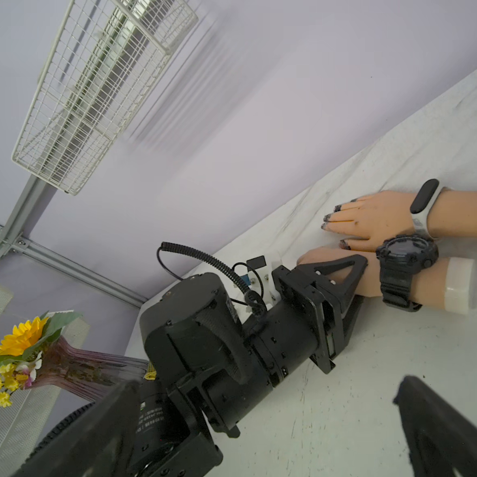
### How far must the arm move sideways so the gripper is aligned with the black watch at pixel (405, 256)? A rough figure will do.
13 cm to the right to line up with the black watch at pixel (405, 256).

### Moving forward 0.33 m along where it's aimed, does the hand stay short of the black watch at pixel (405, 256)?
No.

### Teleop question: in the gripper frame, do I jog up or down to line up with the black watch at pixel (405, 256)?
In the end effector's frame, pointing straight at the black watch at pixel (405, 256) requires the gripper to move down.

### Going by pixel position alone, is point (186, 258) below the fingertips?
No.

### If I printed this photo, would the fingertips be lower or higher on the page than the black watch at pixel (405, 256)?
In the photo, the fingertips appear lower than the black watch at pixel (405, 256).

